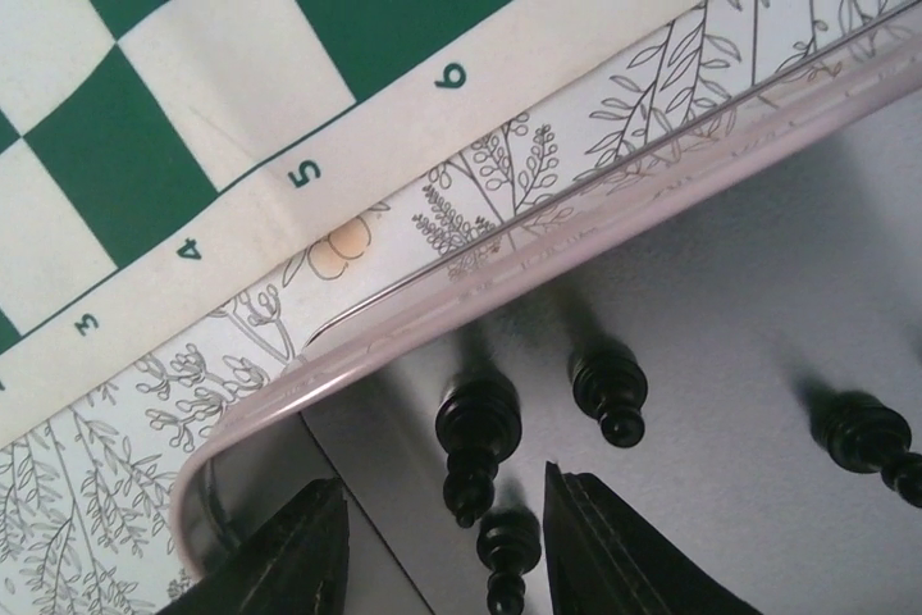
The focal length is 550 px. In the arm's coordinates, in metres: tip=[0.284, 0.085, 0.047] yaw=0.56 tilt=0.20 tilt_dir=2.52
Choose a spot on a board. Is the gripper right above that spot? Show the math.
Board: pixel (146, 140)
Where the gripper would land: (459, 491)
Gap right in the image ≈ -0.072 m
Gap up in the image ≈ 0.065 m
Image right, in the arm's axes = (cos(yaw), sin(yaw)) = (cos(0.56), sin(0.56)) = (0.847, 0.531)
Image up, in the arm's axes = (-sin(yaw), cos(yaw)) = (-0.531, 0.847)
Move = gap right · image right + gap up · image up = -0.072 · (0.847, 0.531) + 0.065 · (-0.531, 0.847) = (-0.095, 0.017) m
New position = tip + move = (0.284, 0.085) + (-0.095, 0.017) = (0.189, 0.102) m
Distance to move = √((-0.095)² + 0.017²) = 0.097 m
Lined up (within 0.02 m)? 0.097 ≥ 0.02, so no
